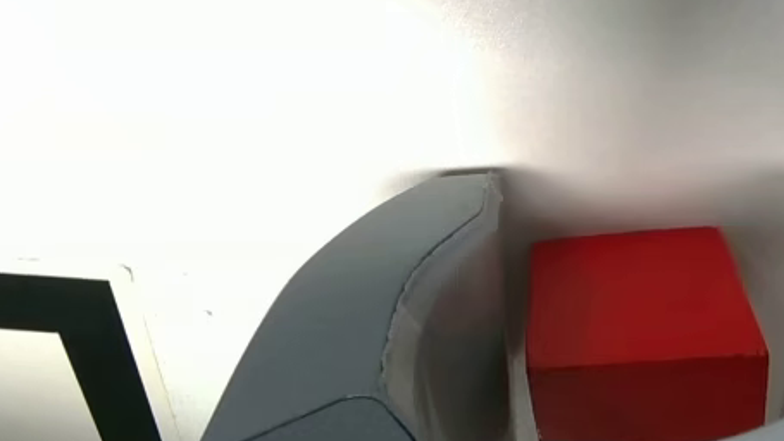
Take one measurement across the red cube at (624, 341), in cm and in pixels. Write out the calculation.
True size ≈ 4.0 cm
Opposite edges: (527, 348), (760, 332)
Size in the image = √((760 − 527)² + (348 − 332)²) = 234 px
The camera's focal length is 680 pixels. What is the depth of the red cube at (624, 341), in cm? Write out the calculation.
Distance = focal length × true size ÷ size in the image = 680 × 4.0 ÷ 234 = 11.6 cm
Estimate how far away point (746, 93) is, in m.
0.125
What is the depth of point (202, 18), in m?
0.124
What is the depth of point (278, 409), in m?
0.078
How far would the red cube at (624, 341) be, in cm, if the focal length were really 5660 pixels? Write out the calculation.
Distance = focal length × true size ÷ size in the image = 5660 × 4.0 ÷ 234 = 96.8 cm
